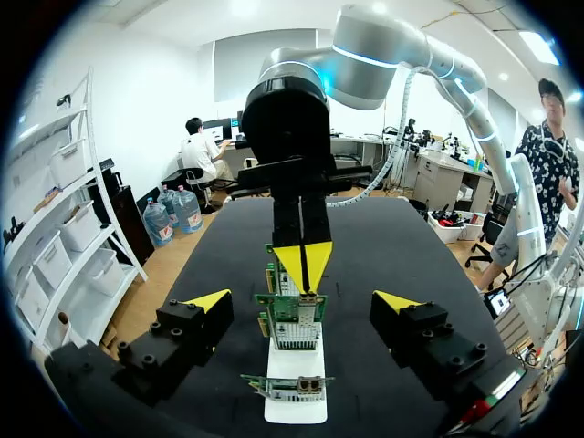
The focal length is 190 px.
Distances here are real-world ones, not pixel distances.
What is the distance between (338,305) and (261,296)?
0.200 meters

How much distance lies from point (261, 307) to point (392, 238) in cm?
37.2

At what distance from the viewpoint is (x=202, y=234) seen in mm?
1789

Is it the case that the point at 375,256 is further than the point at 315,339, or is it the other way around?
the point at 375,256

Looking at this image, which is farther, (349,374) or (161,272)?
(161,272)

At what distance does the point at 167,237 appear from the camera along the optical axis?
1.616 meters

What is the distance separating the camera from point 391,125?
8.288 feet

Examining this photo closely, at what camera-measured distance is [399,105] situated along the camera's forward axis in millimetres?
2341

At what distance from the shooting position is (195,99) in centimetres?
240.0

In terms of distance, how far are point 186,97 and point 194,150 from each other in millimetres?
1359

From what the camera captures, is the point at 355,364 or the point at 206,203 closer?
the point at 355,364

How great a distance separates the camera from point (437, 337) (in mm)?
52

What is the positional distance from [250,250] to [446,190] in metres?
2.024

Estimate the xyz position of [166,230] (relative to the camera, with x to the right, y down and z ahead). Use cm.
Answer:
(-135.9, 7.3, 159.9)

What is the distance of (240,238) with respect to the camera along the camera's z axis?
1.593ft

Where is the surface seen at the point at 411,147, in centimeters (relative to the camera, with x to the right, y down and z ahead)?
(127.7, -88.0, 184.1)

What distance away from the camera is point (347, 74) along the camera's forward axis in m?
0.178

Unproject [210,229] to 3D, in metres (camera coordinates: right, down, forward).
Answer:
(-0.266, 0.019, 0.520)

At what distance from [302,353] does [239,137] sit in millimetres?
2733

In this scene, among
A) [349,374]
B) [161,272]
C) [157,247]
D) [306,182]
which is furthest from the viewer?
[157,247]

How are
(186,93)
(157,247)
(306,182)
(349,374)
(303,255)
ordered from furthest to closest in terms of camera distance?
(186,93)
(157,247)
(349,374)
(306,182)
(303,255)

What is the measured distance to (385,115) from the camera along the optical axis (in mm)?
2465

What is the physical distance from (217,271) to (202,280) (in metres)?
0.042
